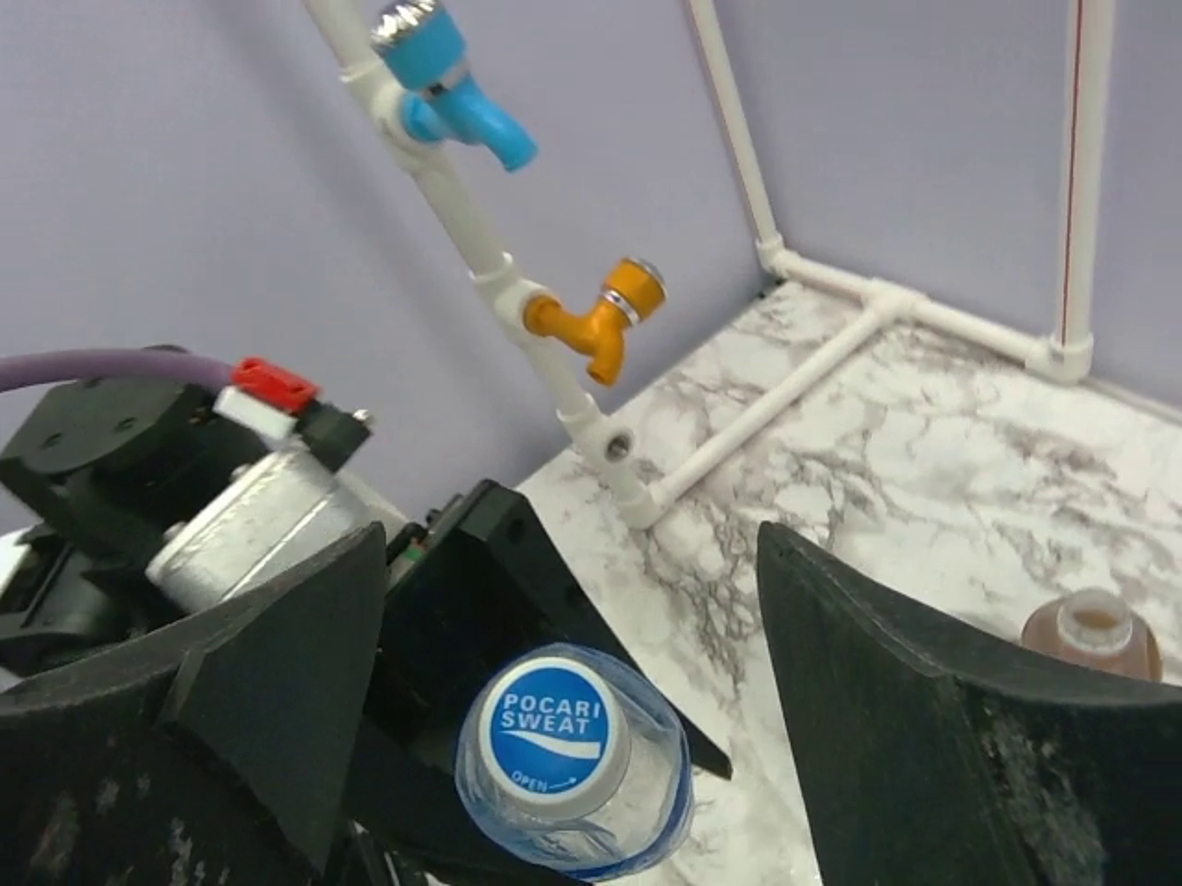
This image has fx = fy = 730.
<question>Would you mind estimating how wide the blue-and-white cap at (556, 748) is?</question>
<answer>Probably around 0.033 m.</answer>
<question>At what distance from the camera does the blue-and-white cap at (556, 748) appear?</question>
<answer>0.148 m from the camera.</answer>
